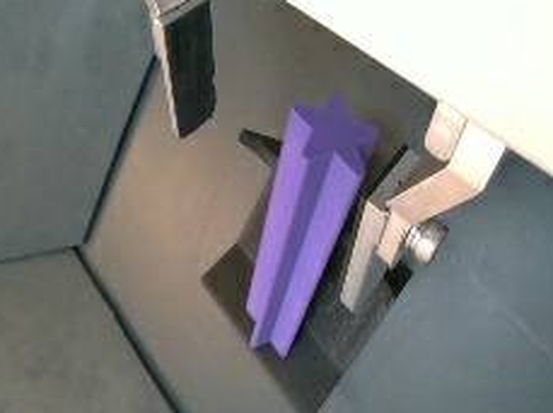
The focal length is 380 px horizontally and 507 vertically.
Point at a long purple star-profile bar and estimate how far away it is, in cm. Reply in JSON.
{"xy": [324, 155], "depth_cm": 16.7}
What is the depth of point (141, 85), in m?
0.368
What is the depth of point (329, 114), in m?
0.179
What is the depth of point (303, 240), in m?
0.208
